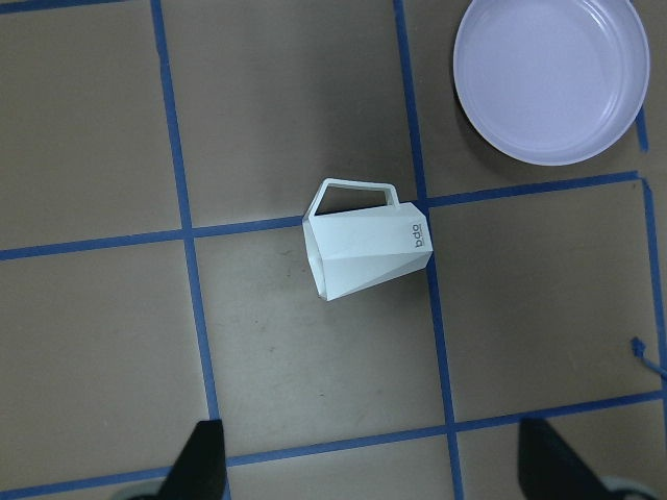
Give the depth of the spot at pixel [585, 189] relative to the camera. The z-distance from the camera to the spot at pixel [585, 189] is 50.4cm.
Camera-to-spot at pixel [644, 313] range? The range from the camera to the spot at pixel [644, 313] is 51.5cm.
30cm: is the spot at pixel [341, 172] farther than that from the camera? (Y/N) Y
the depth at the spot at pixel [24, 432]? Relative to the camera, the spot at pixel [24, 432] sits at a depth of 48.9cm.
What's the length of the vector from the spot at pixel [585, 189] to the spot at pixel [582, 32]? Measured in 3D, the distance from the spot at pixel [585, 189] to the spot at pixel [582, 32] is 15.9cm.
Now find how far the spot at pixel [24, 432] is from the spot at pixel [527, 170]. The direct distance between the spot at pixel [527, 170] and the spot at pixel [24, 432] works out to 58.3cm.
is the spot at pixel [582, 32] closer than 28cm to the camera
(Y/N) N
